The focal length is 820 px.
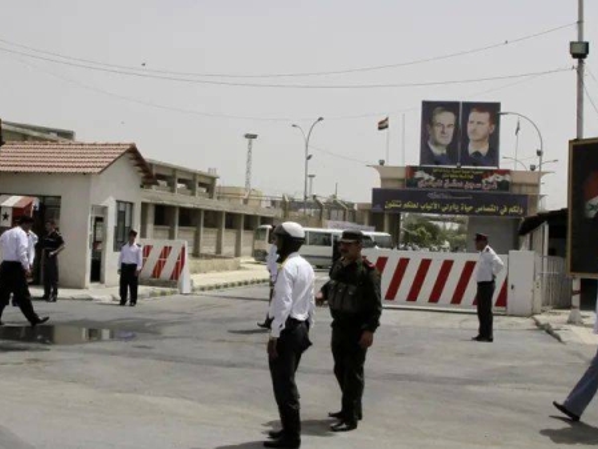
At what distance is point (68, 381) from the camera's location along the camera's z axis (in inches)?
343

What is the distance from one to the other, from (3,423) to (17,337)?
18.0ft

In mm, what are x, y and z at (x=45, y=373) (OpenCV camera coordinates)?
(-2811, 1657, 9118)

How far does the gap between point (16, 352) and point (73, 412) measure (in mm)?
3703

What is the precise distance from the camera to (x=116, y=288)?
23400 mm

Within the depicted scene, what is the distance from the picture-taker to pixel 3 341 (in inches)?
451

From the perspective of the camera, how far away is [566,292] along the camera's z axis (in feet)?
79.2

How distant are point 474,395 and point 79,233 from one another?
51.7 ft

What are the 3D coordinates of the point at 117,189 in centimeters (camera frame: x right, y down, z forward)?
(-535, -102, 2429)

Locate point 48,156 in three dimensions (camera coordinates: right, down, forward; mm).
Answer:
(-7257, -1969, 23786)

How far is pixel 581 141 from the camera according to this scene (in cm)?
1866

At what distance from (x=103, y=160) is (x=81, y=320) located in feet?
30.4

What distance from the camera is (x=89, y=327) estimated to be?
1393cm

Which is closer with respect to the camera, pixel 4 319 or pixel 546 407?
pixel 546 407

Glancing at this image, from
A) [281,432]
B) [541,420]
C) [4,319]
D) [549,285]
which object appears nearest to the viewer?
[281,432]

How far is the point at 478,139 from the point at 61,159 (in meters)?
48.2

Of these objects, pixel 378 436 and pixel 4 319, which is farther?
pixel 4 319

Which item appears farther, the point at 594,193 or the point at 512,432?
the point at 594,193

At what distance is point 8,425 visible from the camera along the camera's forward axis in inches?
260

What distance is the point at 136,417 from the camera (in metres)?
7.15

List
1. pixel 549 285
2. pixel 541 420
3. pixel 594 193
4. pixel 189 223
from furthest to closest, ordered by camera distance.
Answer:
pixel 189 223
pixel 549 285
pixel 594 193
pixel 541 420

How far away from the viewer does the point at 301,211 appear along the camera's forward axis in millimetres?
77515

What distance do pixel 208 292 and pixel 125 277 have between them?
23.3 feet
